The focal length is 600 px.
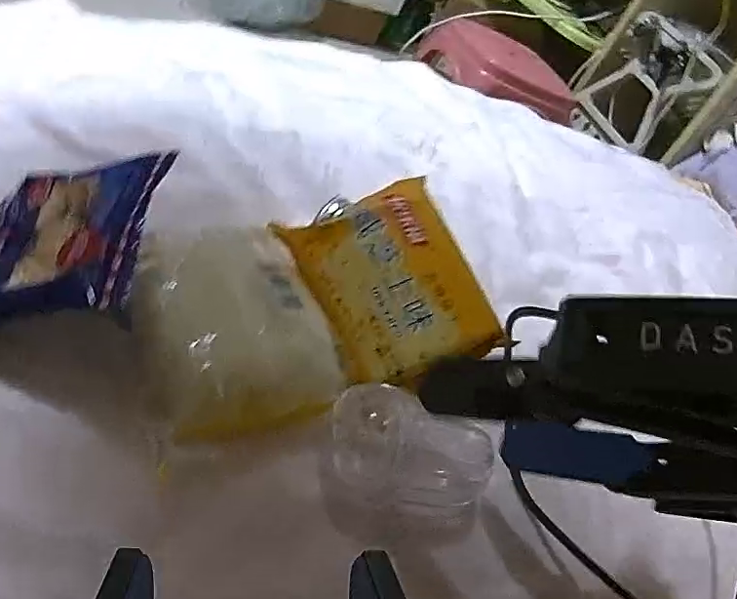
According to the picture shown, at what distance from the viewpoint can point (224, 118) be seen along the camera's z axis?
12.40 inches

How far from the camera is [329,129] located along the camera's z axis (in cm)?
35.3

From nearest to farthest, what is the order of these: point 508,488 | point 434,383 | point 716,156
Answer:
point 434,383
point 508,488
point 716,156

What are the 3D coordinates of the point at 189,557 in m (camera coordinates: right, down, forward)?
(-0.055, 0.080, 0.170)

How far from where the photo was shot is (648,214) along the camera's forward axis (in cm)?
53.4

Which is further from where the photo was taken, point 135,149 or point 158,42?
point 158,42

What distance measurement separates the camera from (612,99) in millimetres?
965

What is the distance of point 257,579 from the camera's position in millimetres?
175

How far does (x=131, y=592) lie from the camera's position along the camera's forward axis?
84mm

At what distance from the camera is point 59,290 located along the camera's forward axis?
0.528 ft

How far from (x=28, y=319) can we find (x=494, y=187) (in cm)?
30.2

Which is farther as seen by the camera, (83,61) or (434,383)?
(83,61)

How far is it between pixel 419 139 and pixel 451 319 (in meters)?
0.194

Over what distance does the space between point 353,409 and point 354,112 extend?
9.53 inches

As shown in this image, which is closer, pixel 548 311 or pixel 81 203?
pixel 81 203

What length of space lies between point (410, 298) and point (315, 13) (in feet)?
3.718

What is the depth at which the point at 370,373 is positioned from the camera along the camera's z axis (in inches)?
9.07

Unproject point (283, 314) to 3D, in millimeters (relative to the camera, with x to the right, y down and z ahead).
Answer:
(-28, 5, 198)

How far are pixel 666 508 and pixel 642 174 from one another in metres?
0.523

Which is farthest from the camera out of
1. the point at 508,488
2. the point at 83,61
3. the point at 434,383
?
the point at 83,61

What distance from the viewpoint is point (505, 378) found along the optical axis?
0.533 ft

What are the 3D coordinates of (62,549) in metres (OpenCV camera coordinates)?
(-0.091, 0.074, 0.152)

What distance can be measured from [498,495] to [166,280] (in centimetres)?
15.9
